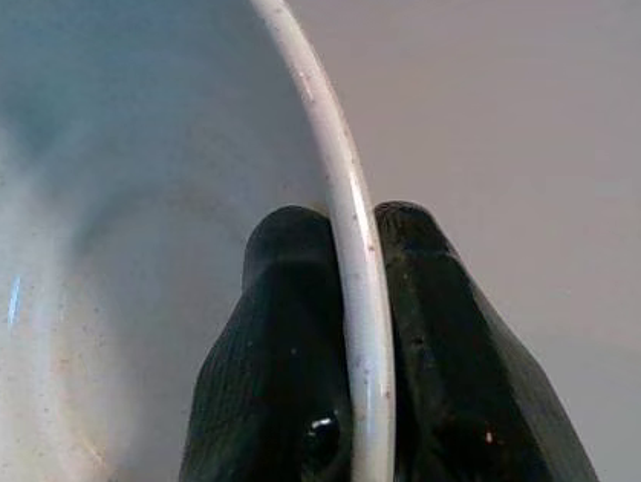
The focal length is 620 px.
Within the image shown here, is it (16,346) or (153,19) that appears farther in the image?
(16,346)

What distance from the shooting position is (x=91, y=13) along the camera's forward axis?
11.8 centimetres

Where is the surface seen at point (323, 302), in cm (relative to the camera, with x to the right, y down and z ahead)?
(0.0, 0.6, 6.8)

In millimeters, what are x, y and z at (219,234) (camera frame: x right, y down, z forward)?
(-21, -1, 126)

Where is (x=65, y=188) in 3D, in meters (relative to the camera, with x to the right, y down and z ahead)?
(-0.061, -0.012, 0.145)

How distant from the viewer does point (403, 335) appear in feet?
0.218

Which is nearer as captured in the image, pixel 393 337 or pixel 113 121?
pixel 393 337

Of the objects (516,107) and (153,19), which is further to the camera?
(516,107)

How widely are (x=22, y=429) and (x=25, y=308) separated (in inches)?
1.10

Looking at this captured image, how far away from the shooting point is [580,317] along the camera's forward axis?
24.7cm

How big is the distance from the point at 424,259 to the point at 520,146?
27.9cm

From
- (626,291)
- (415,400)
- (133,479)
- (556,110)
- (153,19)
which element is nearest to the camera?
(415,400)

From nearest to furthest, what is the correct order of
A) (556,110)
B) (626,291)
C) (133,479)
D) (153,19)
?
(153,19)
(133,479)
(626,291)
(556,110)

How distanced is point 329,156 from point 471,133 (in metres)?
0.291

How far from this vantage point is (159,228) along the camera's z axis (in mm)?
136

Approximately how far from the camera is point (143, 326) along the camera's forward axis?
0.138 m

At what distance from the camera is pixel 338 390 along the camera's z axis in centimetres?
6.2

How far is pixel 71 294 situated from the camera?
14.8 centimetres

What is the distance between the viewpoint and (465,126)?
34.8 cm

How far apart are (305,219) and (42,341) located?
0.325 ft

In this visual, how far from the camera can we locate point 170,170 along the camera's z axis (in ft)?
0.430

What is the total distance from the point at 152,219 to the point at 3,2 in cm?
5.4

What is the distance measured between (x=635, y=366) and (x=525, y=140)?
0.470ft
